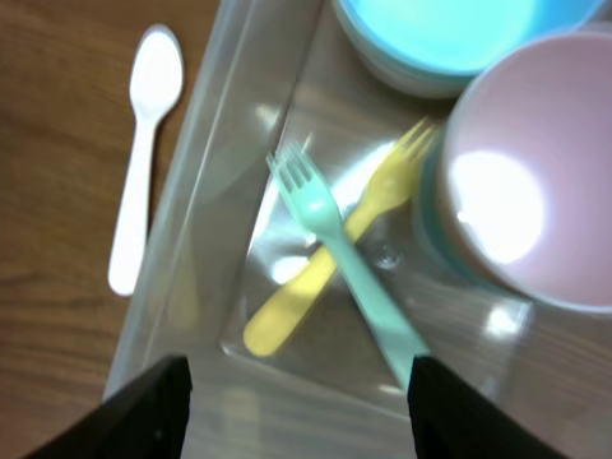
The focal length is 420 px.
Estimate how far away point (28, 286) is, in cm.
26.4
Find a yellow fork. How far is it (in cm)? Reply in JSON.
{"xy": [277, 318], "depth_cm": 23.3}
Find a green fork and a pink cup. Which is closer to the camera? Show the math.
Green fork: at (297, 176), depth: about 23.7 cm
Pink cup: at (571, 158), depth: about 10.9 cm
Comparison: 10.9 < 23.7
Closer to the camera: pink cup
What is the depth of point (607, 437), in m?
0.213
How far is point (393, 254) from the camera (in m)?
0.233
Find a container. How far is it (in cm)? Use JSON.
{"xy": [594, 378], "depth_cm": 21.5}
